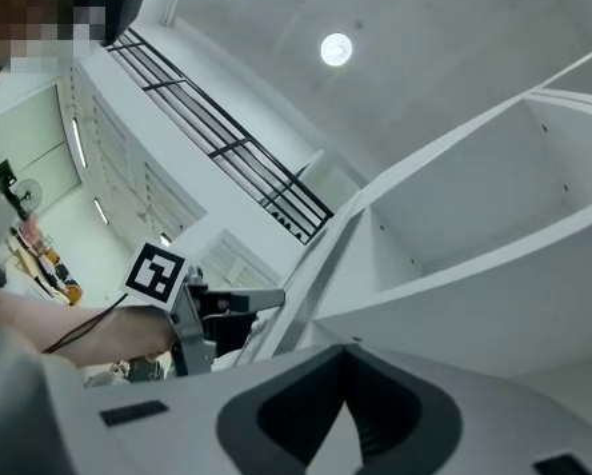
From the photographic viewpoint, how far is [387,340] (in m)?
0.209

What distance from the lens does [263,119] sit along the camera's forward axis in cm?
346.9

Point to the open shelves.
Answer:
(551,238)

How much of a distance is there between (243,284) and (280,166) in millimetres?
1760

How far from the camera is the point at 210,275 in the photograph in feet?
9.984

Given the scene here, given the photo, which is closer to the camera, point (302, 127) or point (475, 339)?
point (475, 339)

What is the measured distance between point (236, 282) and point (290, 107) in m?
3.194

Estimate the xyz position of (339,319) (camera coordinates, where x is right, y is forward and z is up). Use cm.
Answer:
(5.0, 23.1, -10.1)

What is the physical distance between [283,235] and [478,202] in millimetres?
1837

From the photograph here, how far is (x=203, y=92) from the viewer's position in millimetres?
2649

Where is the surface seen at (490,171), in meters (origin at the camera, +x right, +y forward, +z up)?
(0.360, 0.264, 0.134)

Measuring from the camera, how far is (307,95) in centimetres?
377.6

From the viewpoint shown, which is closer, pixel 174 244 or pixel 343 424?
pixel 343 424

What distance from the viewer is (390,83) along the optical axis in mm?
3173

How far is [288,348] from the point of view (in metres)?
0.239

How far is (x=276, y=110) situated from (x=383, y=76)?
7.257ft

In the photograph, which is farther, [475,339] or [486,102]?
[486,102]

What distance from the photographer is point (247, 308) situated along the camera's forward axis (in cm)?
24.0
